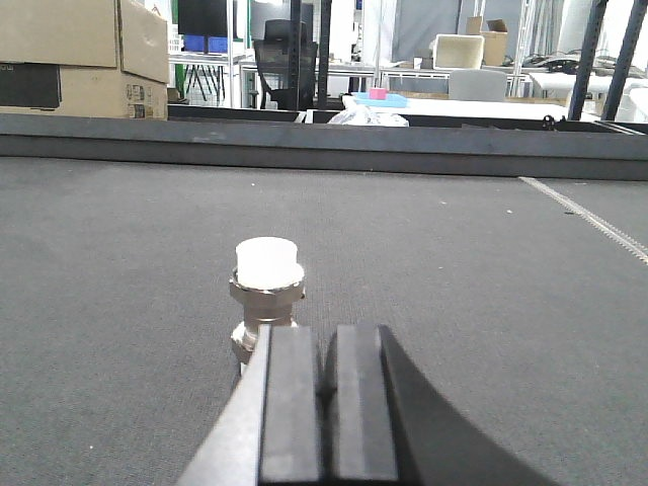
Is the point at (409, 168) more than 200cm from where the picture was taken? Reply YES or NO. NO
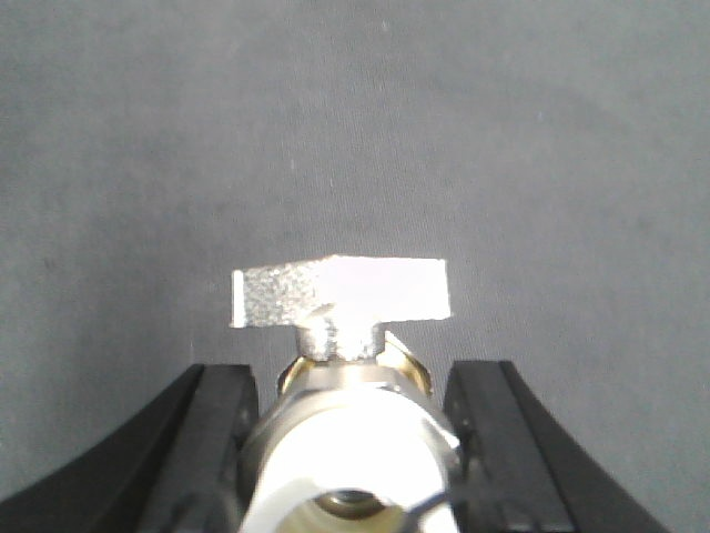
Is the point at (99, 314) more than 32cm from where the picture was taken? Reply YES or NO. YES
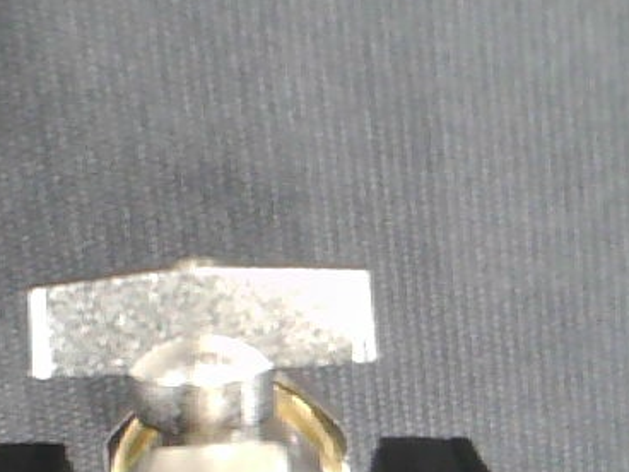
Is the point at (50, 419) more than 10cm from where the picture was taken? Reply YES or NO. YES
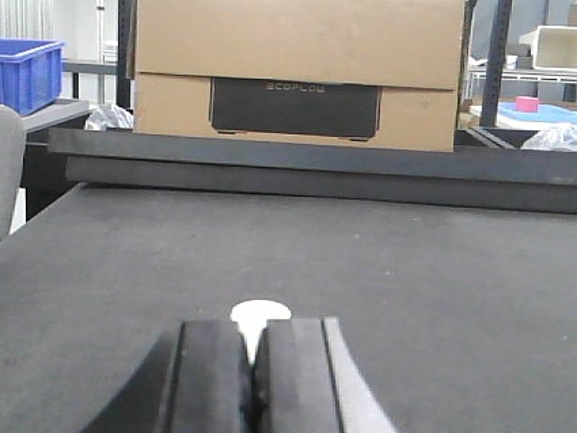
Is the point at (296, 416) more than 20cm from where the picture was taken? Reply YES or NO. NO
